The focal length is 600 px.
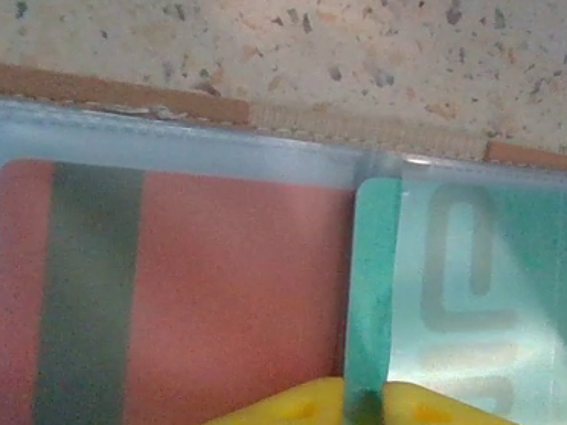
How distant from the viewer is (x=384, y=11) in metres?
0.098

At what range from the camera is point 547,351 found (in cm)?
10.3

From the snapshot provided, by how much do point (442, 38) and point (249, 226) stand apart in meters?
0.048

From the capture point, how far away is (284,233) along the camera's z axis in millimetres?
91

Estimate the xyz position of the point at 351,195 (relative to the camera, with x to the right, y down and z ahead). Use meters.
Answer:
(0.011, -0.003, 0.094)

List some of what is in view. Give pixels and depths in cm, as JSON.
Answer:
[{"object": "teal-green plastic card", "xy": [508, 276], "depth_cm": 10.0}]

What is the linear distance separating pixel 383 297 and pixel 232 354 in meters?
0.025

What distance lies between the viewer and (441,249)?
9.5cm

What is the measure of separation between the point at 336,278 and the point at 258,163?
2.2 centimetres

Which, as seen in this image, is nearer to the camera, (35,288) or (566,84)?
(35,288)

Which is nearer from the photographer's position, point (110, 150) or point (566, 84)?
point (110, 150)

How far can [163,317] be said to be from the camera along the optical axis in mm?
86

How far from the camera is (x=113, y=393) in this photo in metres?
0.085

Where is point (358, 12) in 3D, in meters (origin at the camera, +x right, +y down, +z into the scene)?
(0.013, -0.033, 0.097)

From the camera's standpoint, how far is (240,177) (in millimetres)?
89

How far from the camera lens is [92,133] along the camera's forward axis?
3.27 inches
